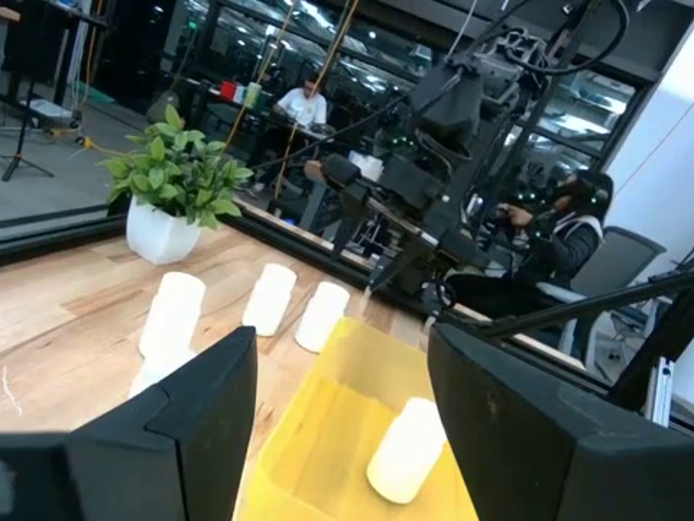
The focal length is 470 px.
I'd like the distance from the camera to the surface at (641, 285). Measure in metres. 0.683m.
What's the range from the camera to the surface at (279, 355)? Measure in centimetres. 47.3cm.
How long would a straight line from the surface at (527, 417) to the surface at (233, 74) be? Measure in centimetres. 403.6cm.
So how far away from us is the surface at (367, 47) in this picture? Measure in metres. 3.443m.
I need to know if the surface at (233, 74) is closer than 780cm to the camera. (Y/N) Y.
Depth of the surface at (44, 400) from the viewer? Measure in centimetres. 28.8cm.
